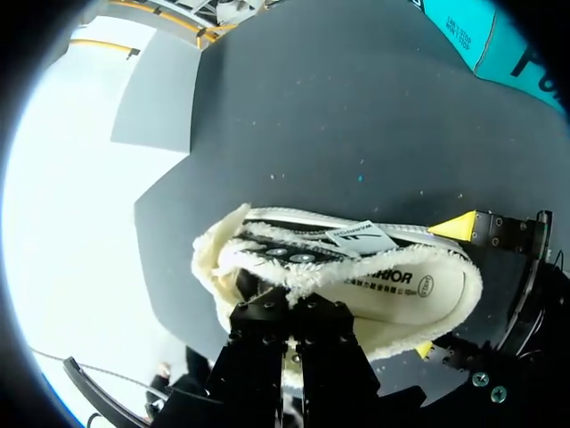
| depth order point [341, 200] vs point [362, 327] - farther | point [341, 200] |
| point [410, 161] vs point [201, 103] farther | point [201, 103] |
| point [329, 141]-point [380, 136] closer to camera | point [380, 136] |
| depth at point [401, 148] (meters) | 0.131 |
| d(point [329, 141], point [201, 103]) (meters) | 0.242 |
